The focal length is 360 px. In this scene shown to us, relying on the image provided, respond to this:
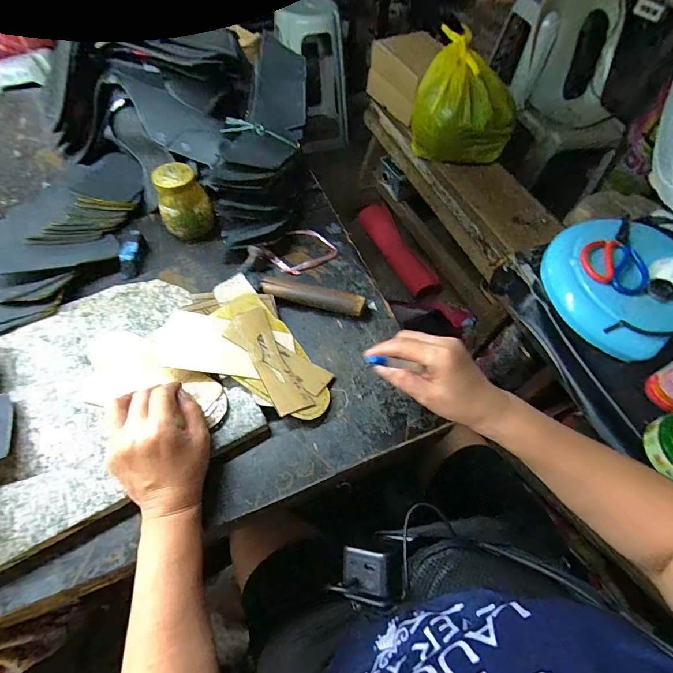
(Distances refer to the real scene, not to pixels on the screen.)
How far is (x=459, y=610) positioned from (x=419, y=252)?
1206 millimetres

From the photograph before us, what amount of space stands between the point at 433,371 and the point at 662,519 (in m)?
0.208

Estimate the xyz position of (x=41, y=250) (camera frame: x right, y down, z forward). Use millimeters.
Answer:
(-416, -121, 506)

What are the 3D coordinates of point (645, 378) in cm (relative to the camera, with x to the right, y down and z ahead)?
(44.9, 6.1, 52.3)

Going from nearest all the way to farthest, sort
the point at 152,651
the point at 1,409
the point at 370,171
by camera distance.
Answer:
the point at 152,651
the point at 1,409
the point at 370,171

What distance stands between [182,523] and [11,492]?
17.7 cm

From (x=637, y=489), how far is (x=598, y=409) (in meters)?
0.280

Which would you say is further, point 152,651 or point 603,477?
point 603,477

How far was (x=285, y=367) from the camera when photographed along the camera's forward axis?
415 mm

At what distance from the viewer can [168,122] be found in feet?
1.847

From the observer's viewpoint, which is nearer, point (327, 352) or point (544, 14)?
point (327, 352)

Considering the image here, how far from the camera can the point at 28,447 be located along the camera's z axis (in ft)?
1.198

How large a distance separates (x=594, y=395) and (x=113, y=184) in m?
0.829

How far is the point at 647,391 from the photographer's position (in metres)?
0.521

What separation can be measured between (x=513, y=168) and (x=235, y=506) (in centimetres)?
184.7

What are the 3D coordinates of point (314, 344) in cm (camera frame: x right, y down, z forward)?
(-2.8, 1.0, 45.5)

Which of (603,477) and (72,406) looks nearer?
(603,477)

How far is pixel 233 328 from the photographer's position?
0.424m

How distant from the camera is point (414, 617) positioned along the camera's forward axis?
1.055ft

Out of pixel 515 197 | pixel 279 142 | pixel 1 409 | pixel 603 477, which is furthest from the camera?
pixel 515 197

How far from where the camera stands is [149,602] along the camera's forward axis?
286mm

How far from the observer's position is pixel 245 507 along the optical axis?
1.176 ft

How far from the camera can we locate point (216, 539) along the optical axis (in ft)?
1.884
